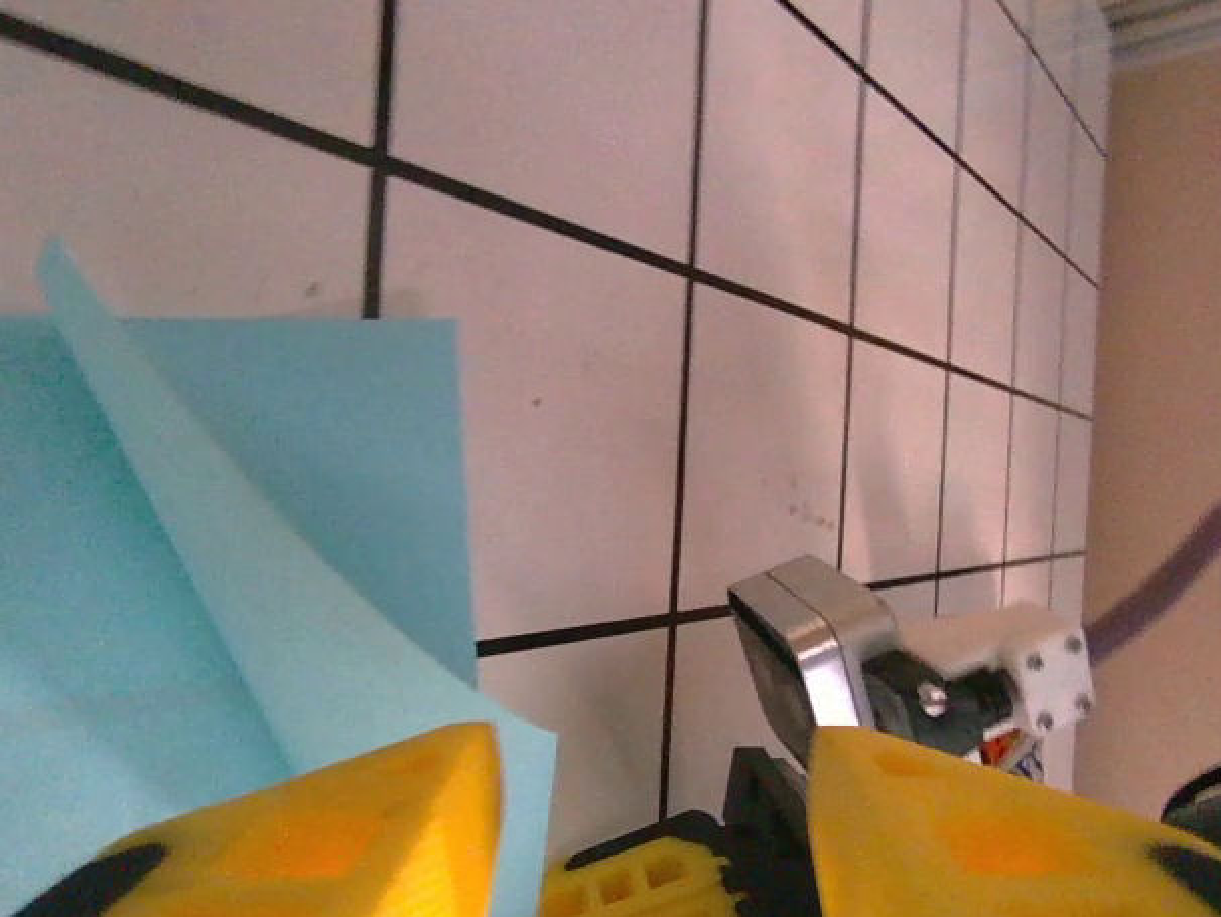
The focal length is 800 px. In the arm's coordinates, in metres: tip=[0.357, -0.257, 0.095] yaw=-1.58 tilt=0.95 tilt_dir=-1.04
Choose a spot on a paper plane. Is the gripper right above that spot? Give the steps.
Paper plane: pixel (222, 569)
Going straight down, the gripper lands at: (302, 647)
Gap right in the image: about -0.014 m
Gap up in the image: about 0.017 m
Image right, in the arm's axes = (cos(yaw), sin(yaw)) = (cos(-1.58), sin(-1.58)) = (-0.009, -1.000)
Image up, in the arm's axes = (-sin(yaw), cos(yaw)) = (1.000, -0.009)
Move = gap right * image right + gap up * image up = -0.014 * (-0.009, -1.000) + 0.017 * (1.000, -0.009) = (0.017, 0.014) m
New position = tip + move = (0.357, -0.257) + (0.017, 0.014) = (0.374, -0.243) m
Length of the move = sqrt(0.017^2 + 0.014^2) = 0.022 m
Lined up (within 0.02 m)? 0.022 >= 0.02, so no
